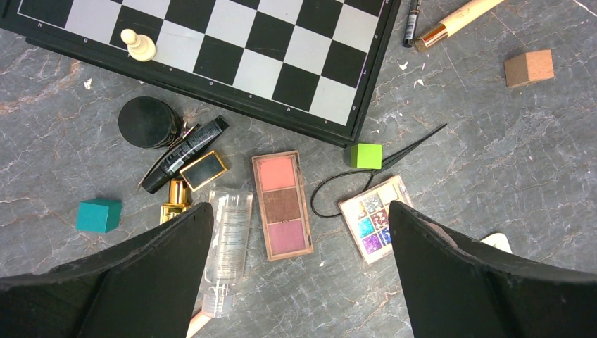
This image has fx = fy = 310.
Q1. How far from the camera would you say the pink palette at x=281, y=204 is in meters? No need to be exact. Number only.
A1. 0.31

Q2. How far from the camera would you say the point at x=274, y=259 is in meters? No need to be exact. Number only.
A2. 0.30

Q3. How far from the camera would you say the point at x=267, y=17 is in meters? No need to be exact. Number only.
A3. 0.27

